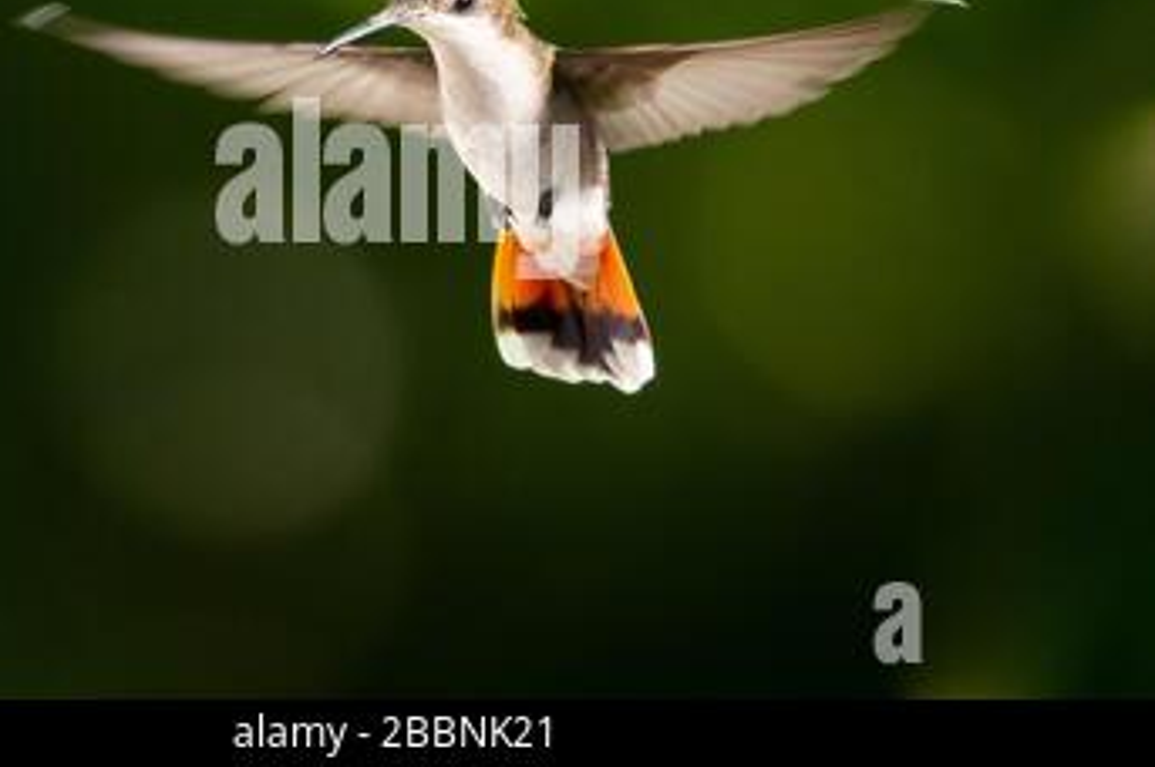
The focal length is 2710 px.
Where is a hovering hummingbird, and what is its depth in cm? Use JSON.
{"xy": [523, 102], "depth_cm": 31.4}
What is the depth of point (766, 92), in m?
0.314
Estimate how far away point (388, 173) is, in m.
0.338
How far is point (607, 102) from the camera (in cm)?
33.2
